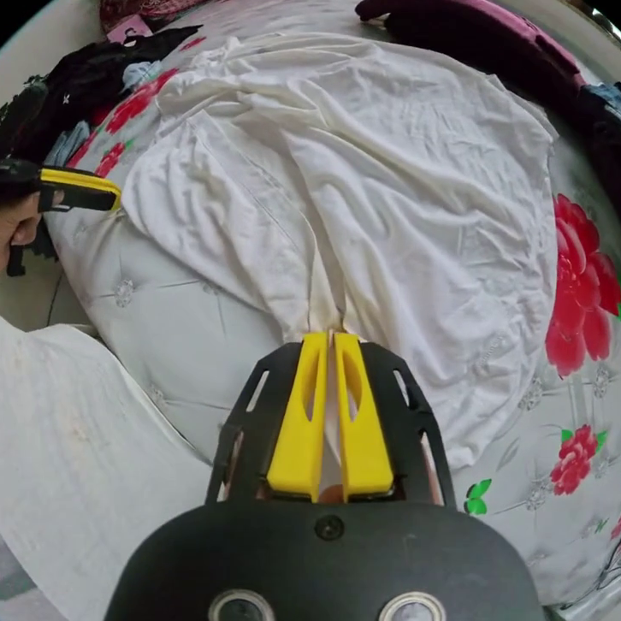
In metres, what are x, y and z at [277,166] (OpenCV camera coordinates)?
(-0.039, -0.168, 0.254)

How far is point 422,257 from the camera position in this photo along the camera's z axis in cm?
20.7

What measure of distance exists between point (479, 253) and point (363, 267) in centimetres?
12.2

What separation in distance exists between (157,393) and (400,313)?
0.286 metres

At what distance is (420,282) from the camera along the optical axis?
20.4 cm

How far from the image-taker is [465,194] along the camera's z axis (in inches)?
8.32

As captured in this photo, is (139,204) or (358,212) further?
(139,204)

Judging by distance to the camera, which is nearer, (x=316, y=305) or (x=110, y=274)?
(x=316, y=305)

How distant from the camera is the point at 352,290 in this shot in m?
0.210

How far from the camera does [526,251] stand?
7.58 inches

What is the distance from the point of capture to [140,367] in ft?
0.837

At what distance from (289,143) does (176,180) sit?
159 millimetres

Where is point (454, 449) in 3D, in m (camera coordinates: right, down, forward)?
(0.134, 0.125, 0.174)

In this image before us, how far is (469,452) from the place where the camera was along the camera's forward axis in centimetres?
17.2

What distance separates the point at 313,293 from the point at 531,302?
22.8 centimetres

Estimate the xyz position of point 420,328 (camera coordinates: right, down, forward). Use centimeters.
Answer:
(9.7, 1.4, 19.9)

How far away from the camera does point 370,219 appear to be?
22.0 centimetres

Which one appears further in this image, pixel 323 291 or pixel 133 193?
pixel 133 193

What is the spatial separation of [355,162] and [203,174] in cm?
19.0

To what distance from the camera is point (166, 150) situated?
29.7 centimetres

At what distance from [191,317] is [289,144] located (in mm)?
228
